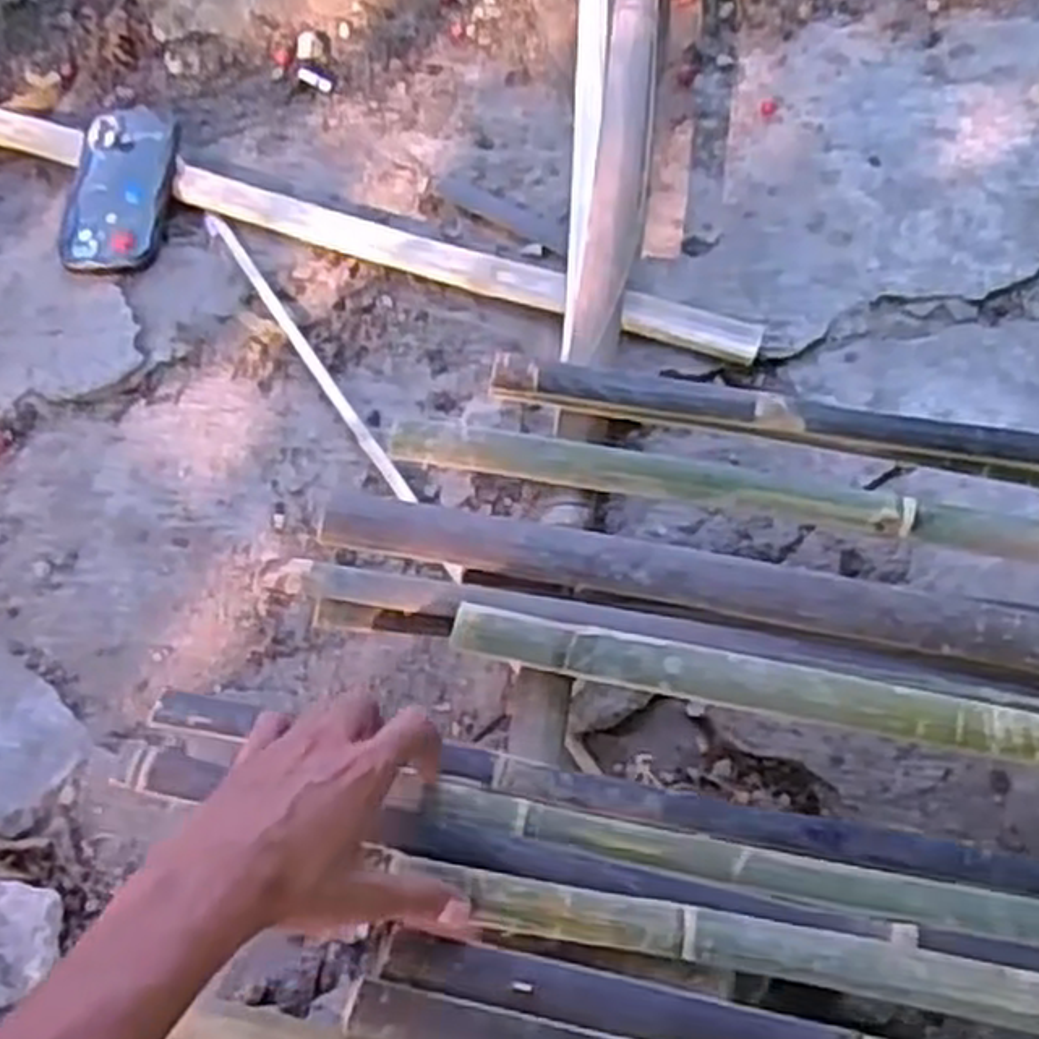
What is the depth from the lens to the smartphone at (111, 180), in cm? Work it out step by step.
Opposite edges: (136, 107), (102, 275)
Real span across the line of sight ≈ 14.4 cm
Span in the image = √((136 - 102)² + (275 - 107)²) = 171 px
Focal length ≈ 1160 px
Distance from the camera = focal length × real span / span in the image = 1160 × 14.4 / 171 = 97.7 cm
